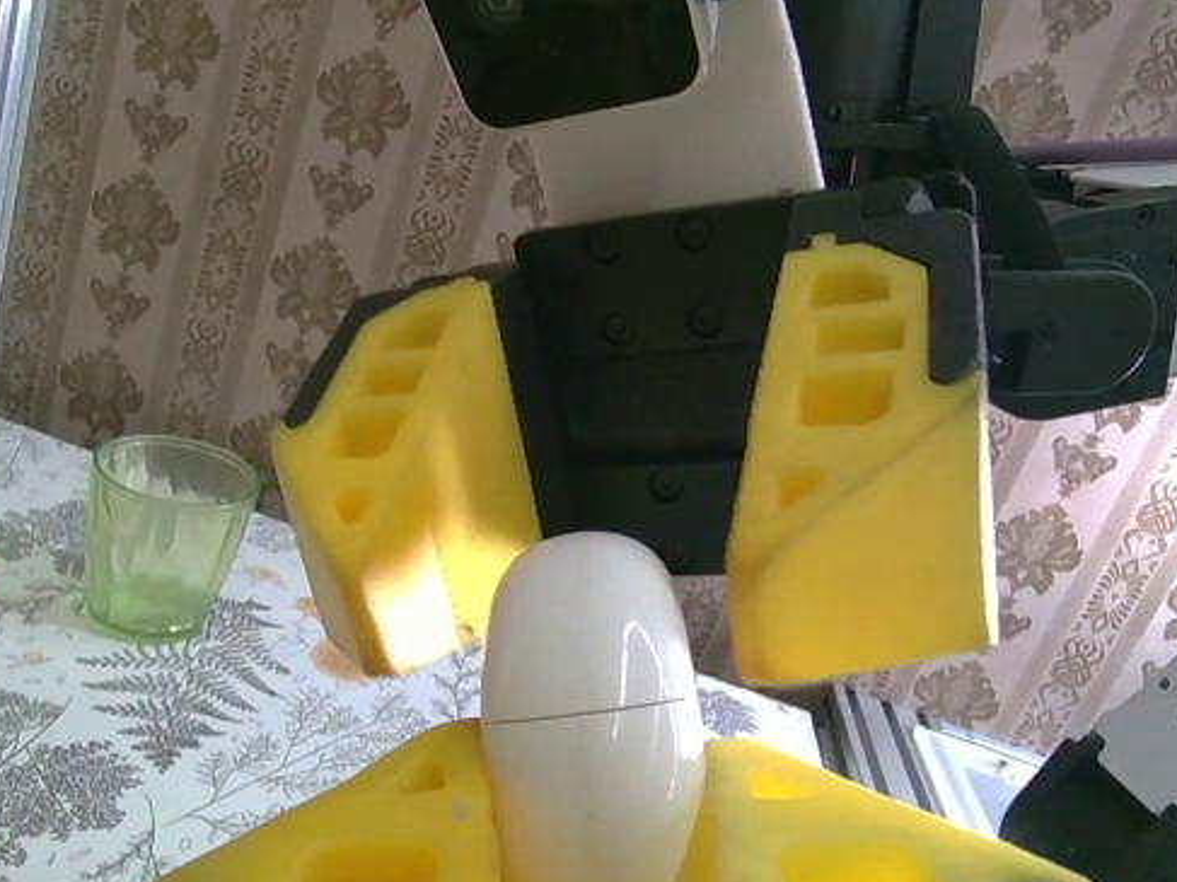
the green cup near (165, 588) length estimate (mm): 111
